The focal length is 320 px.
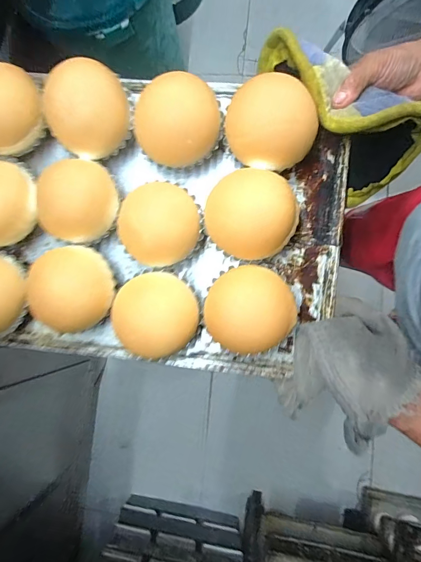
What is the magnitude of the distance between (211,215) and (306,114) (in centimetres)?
13.4

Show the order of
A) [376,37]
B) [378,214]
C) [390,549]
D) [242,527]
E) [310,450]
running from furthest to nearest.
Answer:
[310,450]
[242,527]
[376,37]
[390,549]
[378,214]

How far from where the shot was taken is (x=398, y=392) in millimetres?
322

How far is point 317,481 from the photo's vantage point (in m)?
1.164

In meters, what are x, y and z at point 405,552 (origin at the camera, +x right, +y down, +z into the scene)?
(0.498, 0.692, 0.824)

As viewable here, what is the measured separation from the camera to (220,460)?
122.1 centimetres

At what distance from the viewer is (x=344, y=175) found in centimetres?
36.6

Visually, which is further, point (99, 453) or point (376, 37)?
point (99, 453)

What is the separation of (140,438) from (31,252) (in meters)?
1.053

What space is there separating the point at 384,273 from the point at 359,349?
1.070 ft

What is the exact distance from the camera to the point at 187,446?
4.062ft

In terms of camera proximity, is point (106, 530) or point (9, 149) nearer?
point (9, 149)

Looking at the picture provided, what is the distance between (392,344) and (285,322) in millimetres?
120

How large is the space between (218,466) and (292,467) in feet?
0.898

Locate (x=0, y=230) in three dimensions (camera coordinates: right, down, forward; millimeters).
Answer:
(-236, -57, 362)

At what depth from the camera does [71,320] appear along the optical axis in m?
0.351

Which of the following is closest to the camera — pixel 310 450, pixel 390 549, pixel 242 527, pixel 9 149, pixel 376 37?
pixel 9 149

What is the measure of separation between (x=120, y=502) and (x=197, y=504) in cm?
26.9

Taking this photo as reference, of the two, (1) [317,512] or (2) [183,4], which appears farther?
(2) [183,4]

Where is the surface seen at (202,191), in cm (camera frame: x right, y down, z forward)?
(-1.1, -12.0, 43.4)

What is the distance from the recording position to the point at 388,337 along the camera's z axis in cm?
33.8

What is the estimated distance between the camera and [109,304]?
1.180ft

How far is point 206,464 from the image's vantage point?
1224mm
